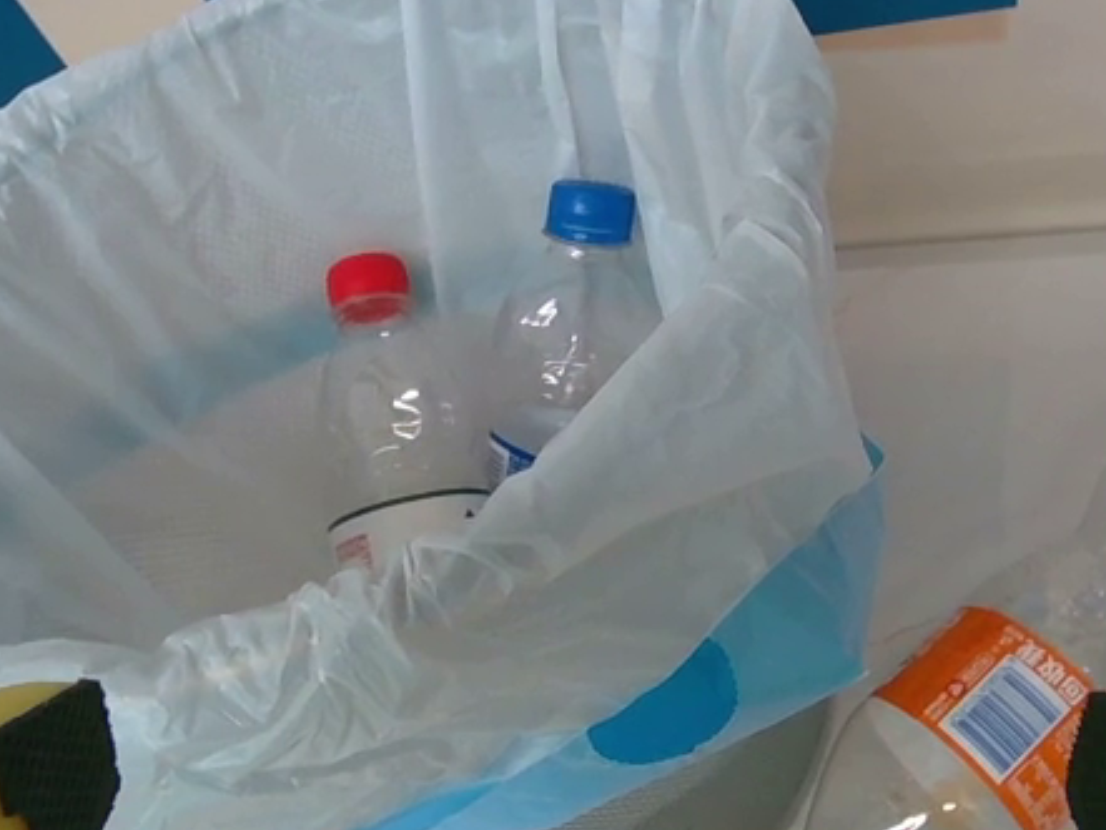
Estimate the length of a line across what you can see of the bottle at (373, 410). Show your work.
Actual size ≈ 5.6 cm
Edge pixels: (321, 414), (469, 404)
Size in pixels = sqrt((469 - 321)^2 + (414 - 404)^2) = 148 px
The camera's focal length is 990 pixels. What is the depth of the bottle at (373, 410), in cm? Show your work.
Depth = focal length * actual size / size in pixels = 990 * 5.6 / 148 = 37.5 cm
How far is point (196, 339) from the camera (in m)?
0.364
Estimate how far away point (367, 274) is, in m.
0.375
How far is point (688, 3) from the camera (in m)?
0.248
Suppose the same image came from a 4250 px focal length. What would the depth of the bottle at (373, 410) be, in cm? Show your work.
Depth = focal length * actual size / size in pixels = 4250 * 5.6 / 148 = 160.8 cm
